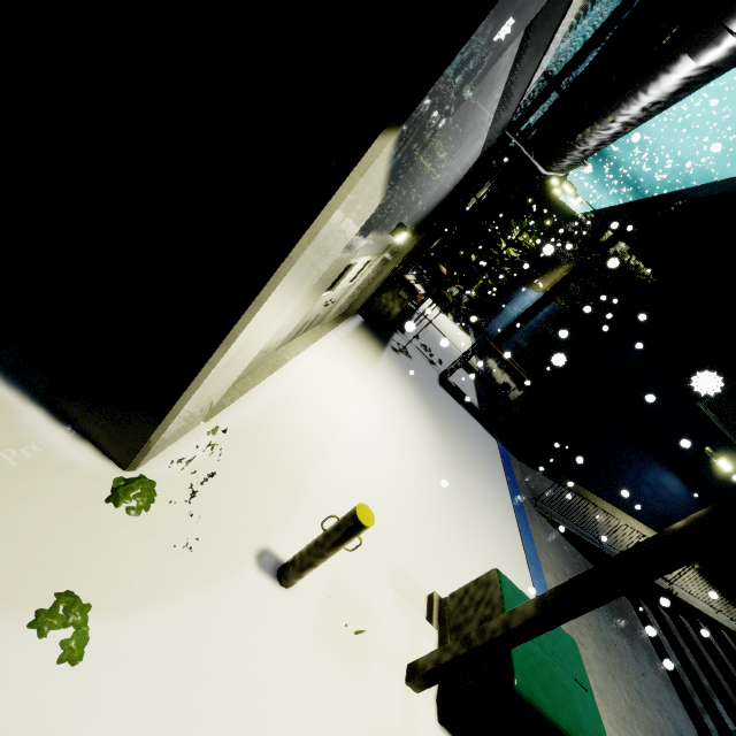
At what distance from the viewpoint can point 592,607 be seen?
2.91 m

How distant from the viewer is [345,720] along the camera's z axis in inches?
118

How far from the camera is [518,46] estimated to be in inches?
141

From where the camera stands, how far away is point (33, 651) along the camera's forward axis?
2.12 m

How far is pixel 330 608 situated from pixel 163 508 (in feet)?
6.11

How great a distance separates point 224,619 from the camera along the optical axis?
2912 millimetres

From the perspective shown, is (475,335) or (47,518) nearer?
(47,518)

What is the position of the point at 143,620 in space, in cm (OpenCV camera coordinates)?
(-156, 175, 255)

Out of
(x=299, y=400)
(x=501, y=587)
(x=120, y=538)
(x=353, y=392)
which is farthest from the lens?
(x=353, y=392)

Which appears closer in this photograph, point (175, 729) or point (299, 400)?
point (175, 729)

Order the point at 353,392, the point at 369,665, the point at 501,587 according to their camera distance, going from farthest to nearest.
the point at 353,392 → the point at 501,587 → the point at 369,665

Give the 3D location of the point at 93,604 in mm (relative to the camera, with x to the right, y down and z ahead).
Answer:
(-1815, 1564, 2436)

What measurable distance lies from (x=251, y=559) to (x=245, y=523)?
1.11 ft

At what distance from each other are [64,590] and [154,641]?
67cm

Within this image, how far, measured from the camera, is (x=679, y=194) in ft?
46.5

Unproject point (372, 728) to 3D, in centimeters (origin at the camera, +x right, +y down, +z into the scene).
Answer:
(3, 306, 312)

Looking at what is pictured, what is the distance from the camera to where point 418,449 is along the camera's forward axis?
785 centimetres

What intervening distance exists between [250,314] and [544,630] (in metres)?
3.47

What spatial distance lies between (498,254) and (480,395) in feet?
37.9

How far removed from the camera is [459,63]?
1.97m

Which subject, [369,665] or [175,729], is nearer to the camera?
[175,729]

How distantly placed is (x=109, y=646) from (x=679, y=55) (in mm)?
6028

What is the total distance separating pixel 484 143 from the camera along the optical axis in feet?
22.9
